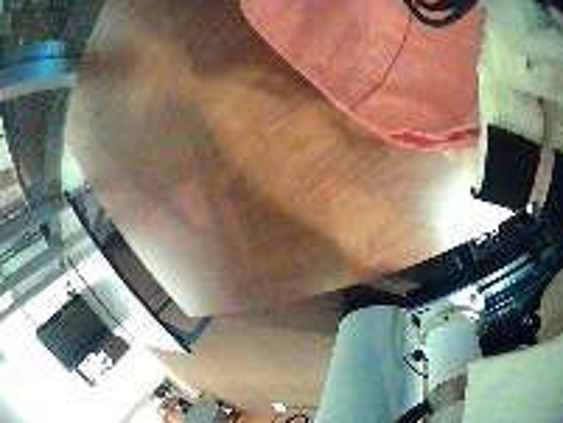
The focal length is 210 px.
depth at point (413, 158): 18.4 centimeters
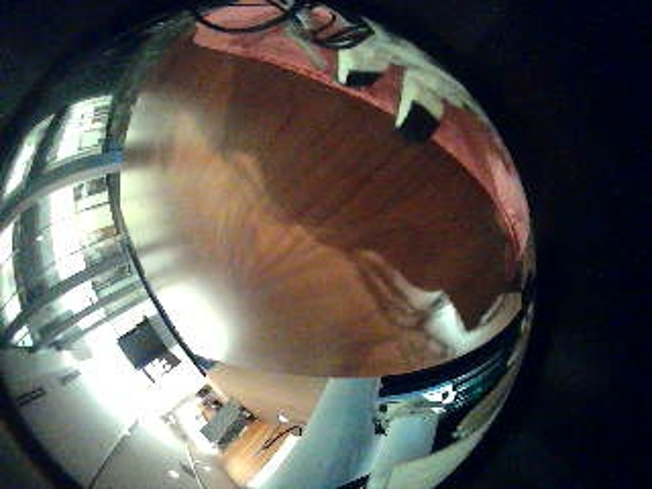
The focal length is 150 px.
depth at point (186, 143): 10.8 centimeters
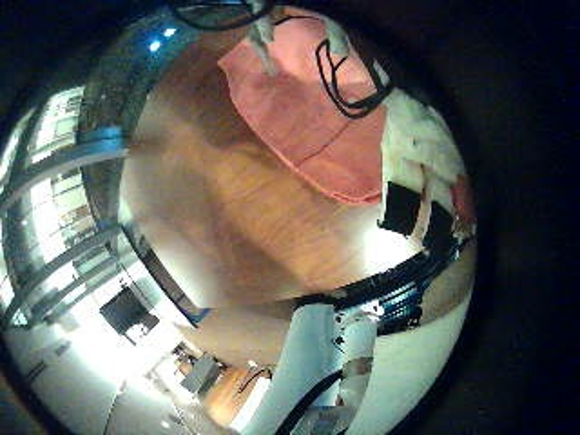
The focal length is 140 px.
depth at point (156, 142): 25.2 centimeters
